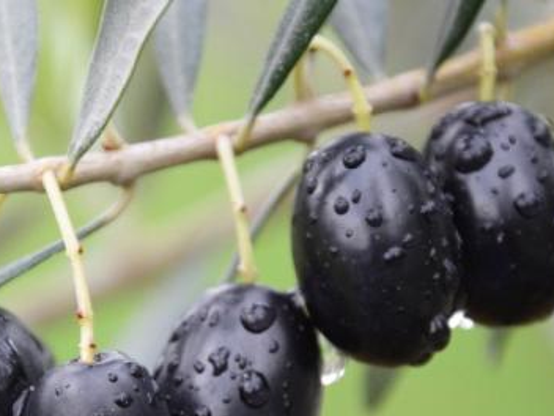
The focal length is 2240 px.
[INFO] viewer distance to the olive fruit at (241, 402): 202 millimeters
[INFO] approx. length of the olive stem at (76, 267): 18 millimeters
